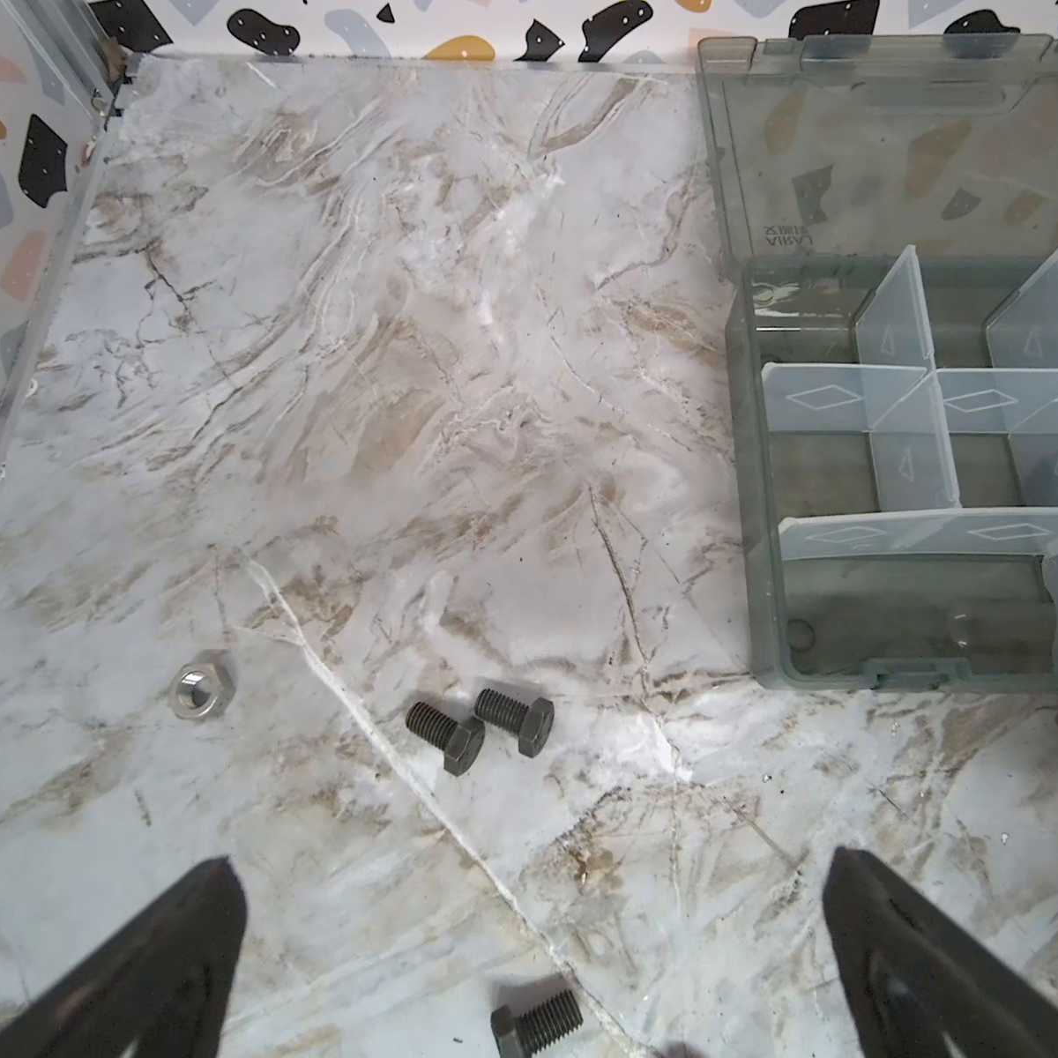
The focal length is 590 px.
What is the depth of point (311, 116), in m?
0.397
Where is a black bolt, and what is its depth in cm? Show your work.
Pixel: (522, 718)
Edge pixels: (479, 718), (550, 730)
Apparent span = sqrt((550 - 479)^2 + (730 - 718)^2) = 72 px
Actual span: about 3.4 cm
Distance = focal length * actual span / apparent span = 590 * 3.4 / 72 = 27.9 cm
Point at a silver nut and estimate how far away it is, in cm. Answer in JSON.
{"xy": [204, 685], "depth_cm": 28.8}
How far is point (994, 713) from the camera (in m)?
0.276
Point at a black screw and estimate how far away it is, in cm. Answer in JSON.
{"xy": [551, 1019], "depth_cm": 23.4}
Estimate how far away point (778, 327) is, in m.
0.336
